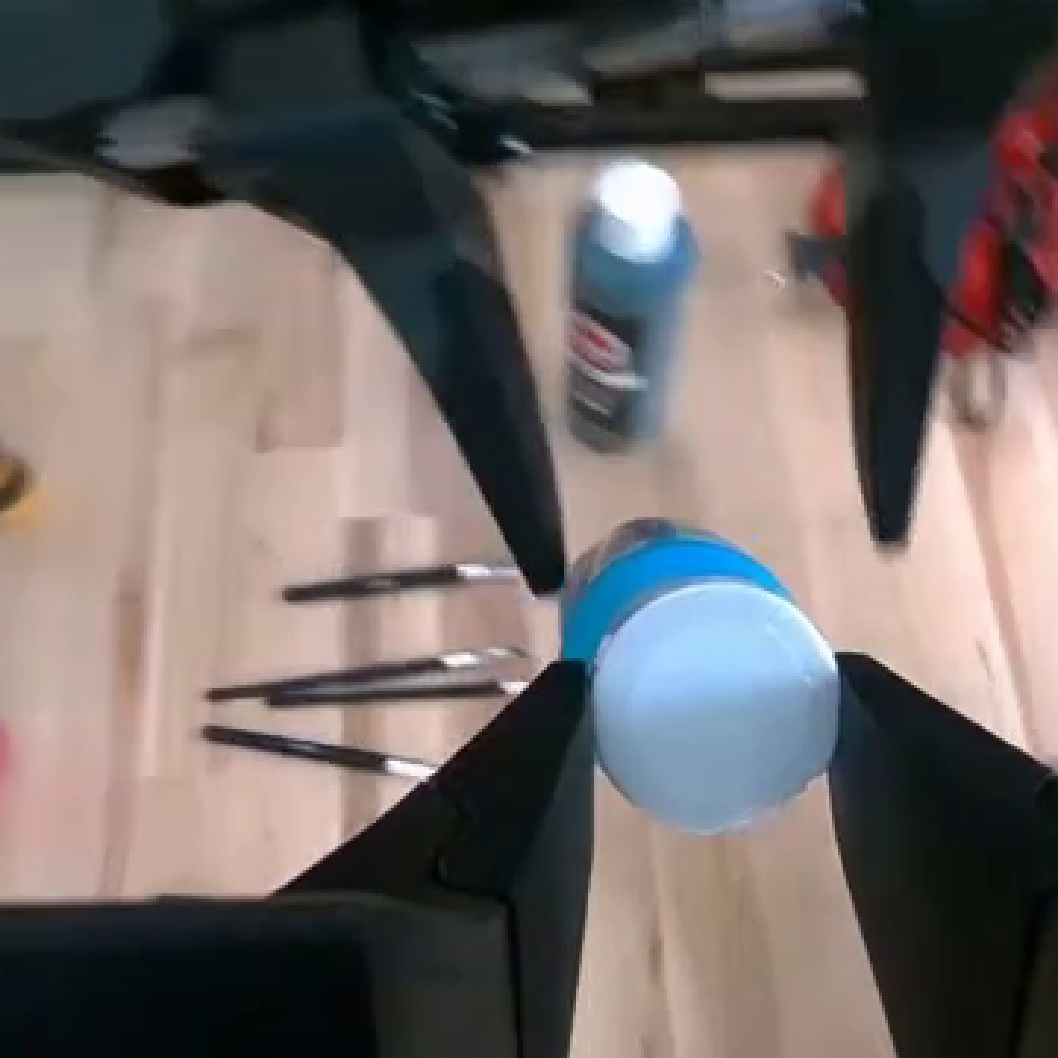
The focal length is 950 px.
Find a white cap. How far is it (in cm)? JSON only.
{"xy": [712, 671], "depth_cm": 10.1}
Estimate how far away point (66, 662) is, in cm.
42.6
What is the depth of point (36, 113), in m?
0.124
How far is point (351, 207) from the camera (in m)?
0.131
